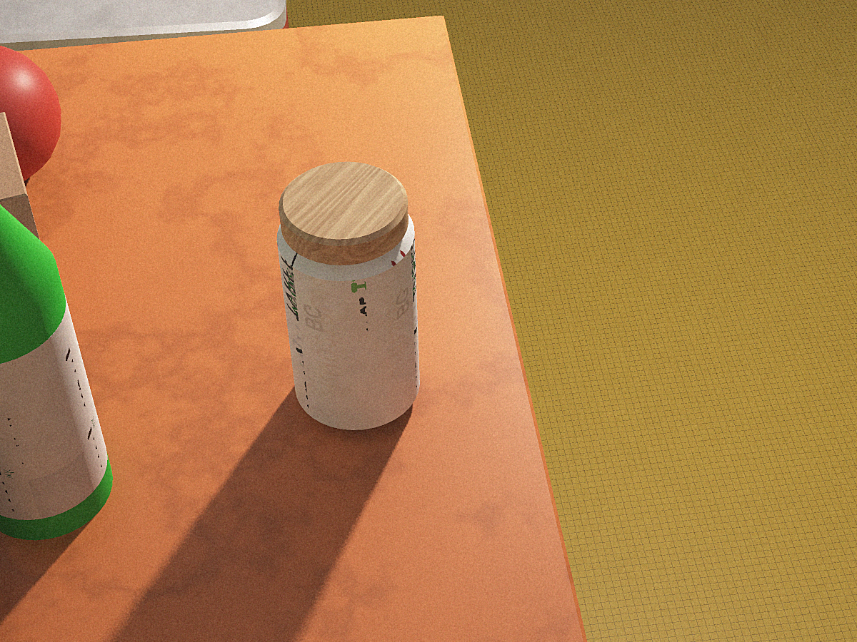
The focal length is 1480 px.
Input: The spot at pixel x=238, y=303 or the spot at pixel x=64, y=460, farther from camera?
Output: the spot at pixel x=238, y=303
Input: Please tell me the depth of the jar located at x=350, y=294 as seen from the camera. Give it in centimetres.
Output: 63.9 cm
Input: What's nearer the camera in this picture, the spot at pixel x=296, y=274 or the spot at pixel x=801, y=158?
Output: the spot at pixel x=296, y=274
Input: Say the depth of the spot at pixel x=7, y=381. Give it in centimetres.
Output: 59.5 cm
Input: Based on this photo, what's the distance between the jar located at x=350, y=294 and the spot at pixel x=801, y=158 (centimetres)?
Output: 159.9 cm
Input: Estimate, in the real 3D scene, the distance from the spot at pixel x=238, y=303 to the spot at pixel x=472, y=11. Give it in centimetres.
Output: 171.4 cm
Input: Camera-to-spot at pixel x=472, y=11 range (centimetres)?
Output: 240.5 cm
